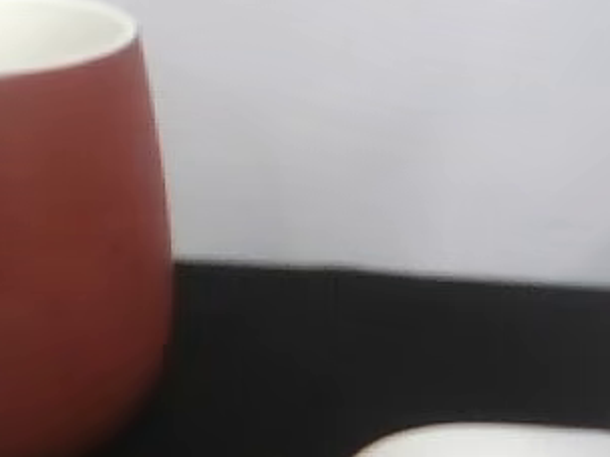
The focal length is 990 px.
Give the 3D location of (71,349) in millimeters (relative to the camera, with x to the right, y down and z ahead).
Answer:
(-50, 26, 209)

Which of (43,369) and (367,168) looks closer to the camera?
(43,369)

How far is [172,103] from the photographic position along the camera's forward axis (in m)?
0.321

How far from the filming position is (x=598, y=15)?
306 millimetres

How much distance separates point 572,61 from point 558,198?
4.5 cm

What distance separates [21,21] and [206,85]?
7.4 cm

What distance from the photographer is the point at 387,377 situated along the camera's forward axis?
0.243 metres

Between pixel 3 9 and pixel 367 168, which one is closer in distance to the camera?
pixel 3 9

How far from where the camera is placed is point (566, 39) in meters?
0.310

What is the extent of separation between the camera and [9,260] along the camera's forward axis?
198 mm

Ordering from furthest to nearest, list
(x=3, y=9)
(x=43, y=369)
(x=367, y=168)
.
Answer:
(x=367, y=168), (x=3, y=9), (x=43, y=369)

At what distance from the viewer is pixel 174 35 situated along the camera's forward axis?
31.2 centimetres

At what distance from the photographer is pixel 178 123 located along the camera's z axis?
0.324m

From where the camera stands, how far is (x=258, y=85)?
1.044 ft

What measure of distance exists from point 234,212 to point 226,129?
0.029 m

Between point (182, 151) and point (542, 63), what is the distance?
11.8 centimetres

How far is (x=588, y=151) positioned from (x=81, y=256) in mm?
183

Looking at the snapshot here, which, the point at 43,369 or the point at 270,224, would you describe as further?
the point at 270,224

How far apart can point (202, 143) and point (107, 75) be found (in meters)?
0.118

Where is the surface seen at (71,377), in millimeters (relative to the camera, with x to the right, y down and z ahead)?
(-50, 32, 210)

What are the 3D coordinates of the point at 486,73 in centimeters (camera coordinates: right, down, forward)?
(5.7, -4.8, 31.4)

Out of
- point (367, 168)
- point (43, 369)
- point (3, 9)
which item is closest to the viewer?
point (43, 369)

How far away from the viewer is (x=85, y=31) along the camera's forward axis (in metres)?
0.254
